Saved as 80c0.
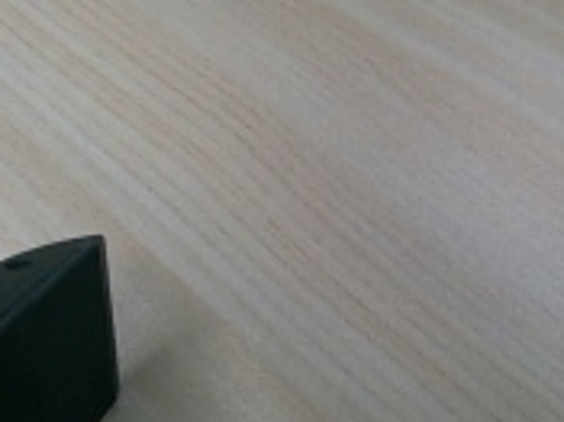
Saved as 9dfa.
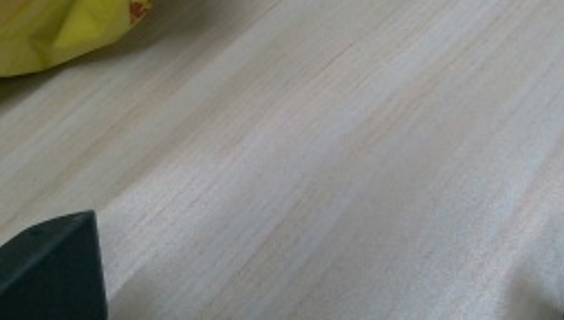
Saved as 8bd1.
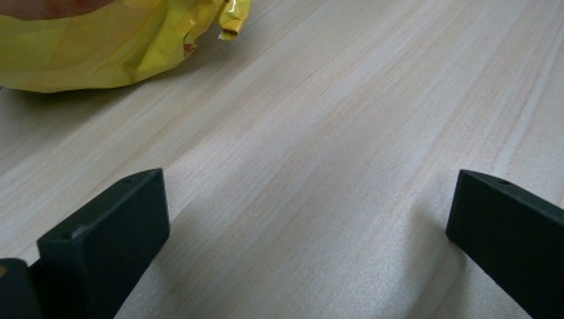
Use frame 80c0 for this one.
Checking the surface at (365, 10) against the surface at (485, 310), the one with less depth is the surface at (485, 310).
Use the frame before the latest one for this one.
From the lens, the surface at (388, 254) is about 4.1 in away.
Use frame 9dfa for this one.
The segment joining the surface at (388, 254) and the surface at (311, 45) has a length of 2.5 in.
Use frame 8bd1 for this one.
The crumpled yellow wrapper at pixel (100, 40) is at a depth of 3.6 in.
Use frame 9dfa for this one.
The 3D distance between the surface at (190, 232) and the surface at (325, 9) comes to 3.0 in.
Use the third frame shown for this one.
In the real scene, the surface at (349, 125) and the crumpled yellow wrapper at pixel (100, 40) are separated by 3.7 in, point to point.
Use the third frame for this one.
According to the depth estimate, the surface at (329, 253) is 3.8 in from the camera.
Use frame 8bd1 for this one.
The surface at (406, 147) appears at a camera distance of 4.5 in.
